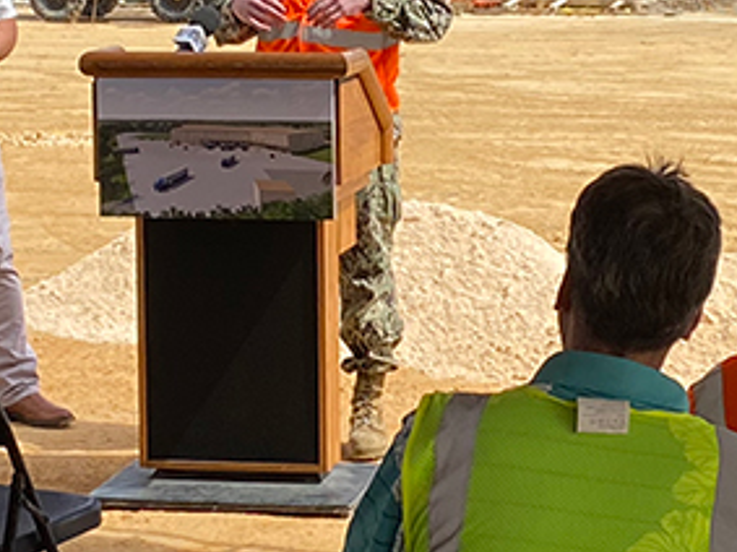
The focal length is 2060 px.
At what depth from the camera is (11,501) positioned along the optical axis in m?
4.00

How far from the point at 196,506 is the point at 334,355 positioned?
1.92 feet

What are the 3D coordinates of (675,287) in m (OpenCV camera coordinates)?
(0.38, 0.01, 2.56)

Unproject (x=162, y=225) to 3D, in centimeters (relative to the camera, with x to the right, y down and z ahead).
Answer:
(-59, -15, 597)

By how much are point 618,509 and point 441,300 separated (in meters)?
6.30

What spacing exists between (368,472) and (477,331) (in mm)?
2289

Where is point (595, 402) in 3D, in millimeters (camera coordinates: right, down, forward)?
(272, 152, 2472)

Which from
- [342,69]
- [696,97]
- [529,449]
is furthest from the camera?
[696,97]

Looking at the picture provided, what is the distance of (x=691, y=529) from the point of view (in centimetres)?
244

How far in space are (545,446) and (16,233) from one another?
1003cm

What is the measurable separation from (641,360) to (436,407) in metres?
0.26

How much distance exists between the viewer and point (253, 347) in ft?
19.5

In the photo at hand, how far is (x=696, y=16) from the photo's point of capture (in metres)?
31.1

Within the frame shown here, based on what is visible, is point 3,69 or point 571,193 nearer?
point 571,193

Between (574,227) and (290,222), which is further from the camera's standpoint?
(290,222)

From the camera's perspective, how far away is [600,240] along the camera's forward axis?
2575 mm

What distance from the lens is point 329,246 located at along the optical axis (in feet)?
19.3

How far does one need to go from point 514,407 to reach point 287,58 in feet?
10.1

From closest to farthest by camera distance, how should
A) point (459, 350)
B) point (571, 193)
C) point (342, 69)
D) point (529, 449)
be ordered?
point (529, 449), point (342, 69), point (459, 350), point (571, 193)

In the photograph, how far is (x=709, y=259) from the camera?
259 centimetres

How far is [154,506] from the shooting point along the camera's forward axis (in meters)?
5.97

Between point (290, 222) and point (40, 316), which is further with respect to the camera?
point (40, 316)

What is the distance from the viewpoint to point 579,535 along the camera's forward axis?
8.06ft
